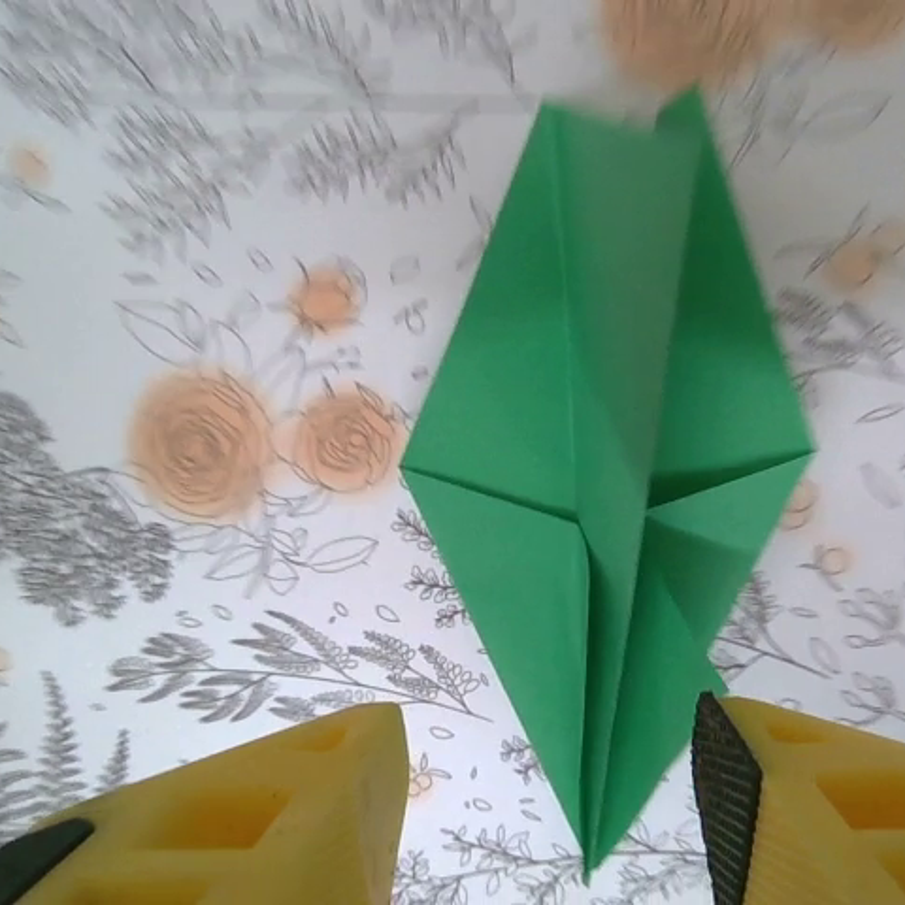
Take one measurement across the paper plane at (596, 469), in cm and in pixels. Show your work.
Actual size: about 9.7 cm
Edges: (424, 404), (770, 535)
Size in the image = sqrt((770 - 424)^2 + (535 - 404)^2) = 370 px
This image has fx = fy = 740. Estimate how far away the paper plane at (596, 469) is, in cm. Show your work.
Distance = focal length * actual size / size in the image = 740 * 9.7 / 370 = 19.4 cm
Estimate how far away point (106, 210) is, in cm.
19.9
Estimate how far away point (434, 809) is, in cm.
20.8
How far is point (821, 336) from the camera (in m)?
0.188
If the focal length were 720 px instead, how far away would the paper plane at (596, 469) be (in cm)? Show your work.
Distance = focal length * actual size / size in the image = 720 * 9.7 / 370 = 18.9 cm
